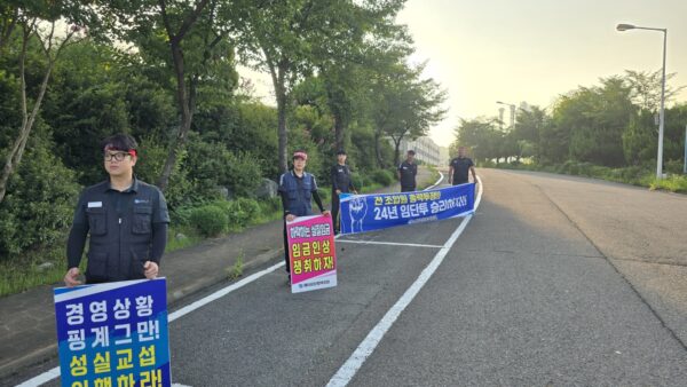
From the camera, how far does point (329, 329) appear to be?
176 inches

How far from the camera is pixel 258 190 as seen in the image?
13.5 m

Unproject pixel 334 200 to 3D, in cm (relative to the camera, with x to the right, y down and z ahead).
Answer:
(-20, 18, 1005)

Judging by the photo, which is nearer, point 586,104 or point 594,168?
point 594,168

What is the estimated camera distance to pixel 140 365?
306cm

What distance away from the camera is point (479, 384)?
3.37 metres

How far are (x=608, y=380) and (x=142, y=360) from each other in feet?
11.8

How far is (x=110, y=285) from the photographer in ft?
9.73

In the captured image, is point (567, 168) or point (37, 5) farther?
point (567, 168)

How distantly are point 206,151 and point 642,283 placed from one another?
34.3ft

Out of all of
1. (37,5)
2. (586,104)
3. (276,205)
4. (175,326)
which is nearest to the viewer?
(175,326)

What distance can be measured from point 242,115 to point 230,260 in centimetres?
917

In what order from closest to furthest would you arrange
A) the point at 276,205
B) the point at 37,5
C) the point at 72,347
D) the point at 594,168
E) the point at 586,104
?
1. the point at 72,347
2. the point at 37,5
3. the point at 276,205
4. the point at 594,168
5. the point at 586,104

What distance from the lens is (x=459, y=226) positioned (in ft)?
35.8

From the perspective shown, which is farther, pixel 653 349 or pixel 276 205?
pixel 276 205

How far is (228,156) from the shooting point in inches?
496

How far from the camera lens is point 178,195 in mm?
10273

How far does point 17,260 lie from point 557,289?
771 cm

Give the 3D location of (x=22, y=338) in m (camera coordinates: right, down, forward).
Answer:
(-3.07, 1.39, 4.09)

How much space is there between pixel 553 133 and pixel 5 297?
168ft

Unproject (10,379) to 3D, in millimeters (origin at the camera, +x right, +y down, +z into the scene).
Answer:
(-2745, 1536, 3523)

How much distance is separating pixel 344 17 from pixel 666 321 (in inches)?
433

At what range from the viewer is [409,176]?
1216 cm
